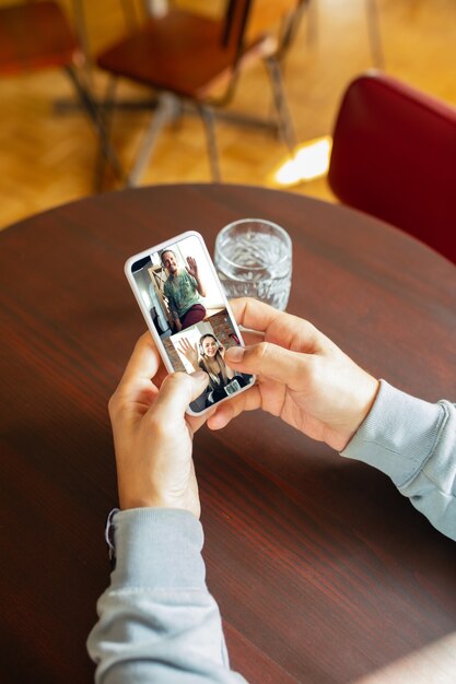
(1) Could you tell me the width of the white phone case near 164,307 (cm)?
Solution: 6.5cm
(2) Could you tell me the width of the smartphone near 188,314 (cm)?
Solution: 6.7cm
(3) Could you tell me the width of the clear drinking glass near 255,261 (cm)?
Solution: 7.2cm
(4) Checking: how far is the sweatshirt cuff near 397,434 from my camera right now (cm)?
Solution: 77.5cm
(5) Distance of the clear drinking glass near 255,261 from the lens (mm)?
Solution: 923mm
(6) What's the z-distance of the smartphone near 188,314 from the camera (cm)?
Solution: 81.4cm
